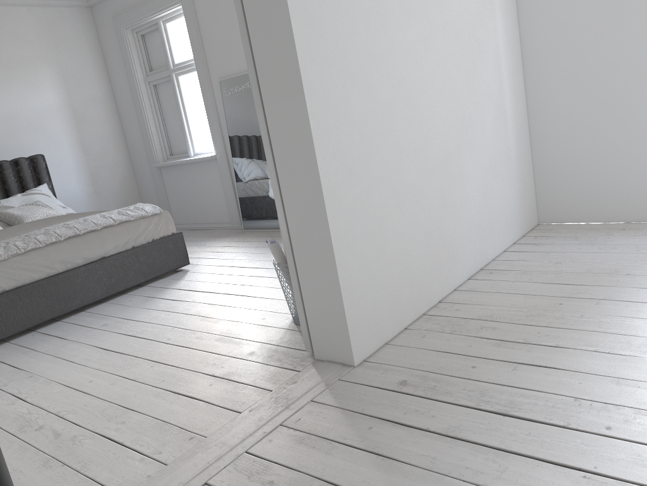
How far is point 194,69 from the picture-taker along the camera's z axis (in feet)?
19.6

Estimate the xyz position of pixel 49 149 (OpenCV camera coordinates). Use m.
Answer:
(-3.08, -1.02, 6.29)

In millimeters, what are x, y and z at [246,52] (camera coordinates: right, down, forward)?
(-308, -755, 2250)

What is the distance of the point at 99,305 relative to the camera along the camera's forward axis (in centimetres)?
409

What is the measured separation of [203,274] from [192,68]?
8.77ft

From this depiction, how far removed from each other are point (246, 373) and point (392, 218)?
3.16 ft

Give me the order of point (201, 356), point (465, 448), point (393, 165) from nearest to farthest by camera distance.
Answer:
point (465, 448) < point (393, 165) < point (201, 356)

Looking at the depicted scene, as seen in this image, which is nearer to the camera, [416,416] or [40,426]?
[416,416]

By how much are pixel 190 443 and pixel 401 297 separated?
1.15 meters

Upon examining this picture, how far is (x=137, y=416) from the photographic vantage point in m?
2.30

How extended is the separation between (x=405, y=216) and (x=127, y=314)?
209 cm

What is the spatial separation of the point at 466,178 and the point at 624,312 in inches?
44.0

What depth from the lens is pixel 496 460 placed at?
1.63m

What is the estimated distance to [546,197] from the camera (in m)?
3.95

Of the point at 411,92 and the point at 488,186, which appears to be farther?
the point at 488,186

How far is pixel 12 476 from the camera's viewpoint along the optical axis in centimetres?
203

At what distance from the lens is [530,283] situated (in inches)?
115

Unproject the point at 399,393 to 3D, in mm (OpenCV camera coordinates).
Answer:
(284, 568, 2092)

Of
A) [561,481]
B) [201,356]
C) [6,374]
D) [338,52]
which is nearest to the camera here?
[561,481]

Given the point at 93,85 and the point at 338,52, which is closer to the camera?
the point at 338,52

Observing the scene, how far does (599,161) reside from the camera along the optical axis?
3668 mm

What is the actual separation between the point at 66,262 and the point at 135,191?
337 centimetres

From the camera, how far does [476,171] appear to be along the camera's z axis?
3256 mm
